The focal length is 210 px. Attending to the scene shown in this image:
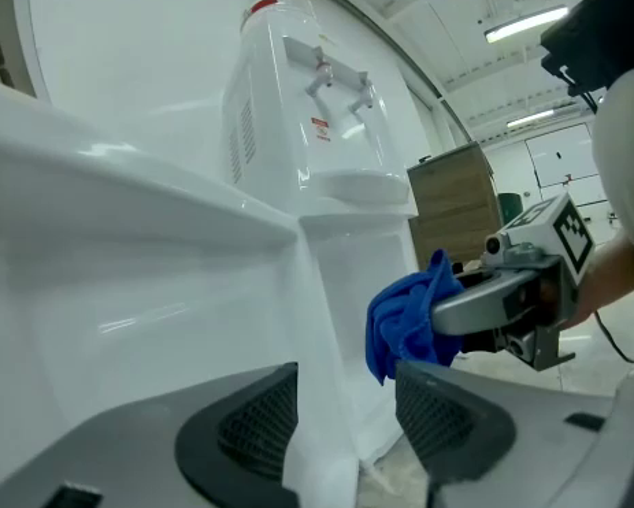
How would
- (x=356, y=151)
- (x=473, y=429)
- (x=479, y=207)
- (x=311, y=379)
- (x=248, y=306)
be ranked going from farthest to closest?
(x=479, y=207) → (x=356, y=151) → (x=311, y=379) → (x=248, y=306) → (x=473, y=429)

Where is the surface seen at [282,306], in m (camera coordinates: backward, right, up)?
(-0.218, -0.037, -0.056)

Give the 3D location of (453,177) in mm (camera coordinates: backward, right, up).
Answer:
(-856, 662, 386)

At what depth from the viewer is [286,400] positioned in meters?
0.08

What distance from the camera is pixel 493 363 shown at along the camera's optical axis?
1.199ft

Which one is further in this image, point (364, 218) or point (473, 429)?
point (364, 218)

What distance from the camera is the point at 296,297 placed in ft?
0.75

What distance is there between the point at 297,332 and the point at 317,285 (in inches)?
2.70

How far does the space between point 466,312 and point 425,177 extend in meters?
1.07

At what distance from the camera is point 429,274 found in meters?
0.16

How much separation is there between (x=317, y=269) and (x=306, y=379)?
141 mm

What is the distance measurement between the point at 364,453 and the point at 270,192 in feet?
1.37

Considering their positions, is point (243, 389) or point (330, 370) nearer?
point (243, 389)

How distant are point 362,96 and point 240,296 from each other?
17.42 inches

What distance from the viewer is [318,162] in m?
0.30

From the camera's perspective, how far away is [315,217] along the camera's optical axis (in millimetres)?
250

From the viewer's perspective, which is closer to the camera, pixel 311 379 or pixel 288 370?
pixel 288 370

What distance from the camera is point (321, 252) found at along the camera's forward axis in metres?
0.31

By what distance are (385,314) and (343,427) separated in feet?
0.68

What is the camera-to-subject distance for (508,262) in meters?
0.15

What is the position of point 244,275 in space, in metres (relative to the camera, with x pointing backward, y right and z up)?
(-0.175, -0.063, -0.019)

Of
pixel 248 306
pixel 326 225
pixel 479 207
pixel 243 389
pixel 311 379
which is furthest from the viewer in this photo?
pixel 479 207

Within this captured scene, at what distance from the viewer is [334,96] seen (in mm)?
367
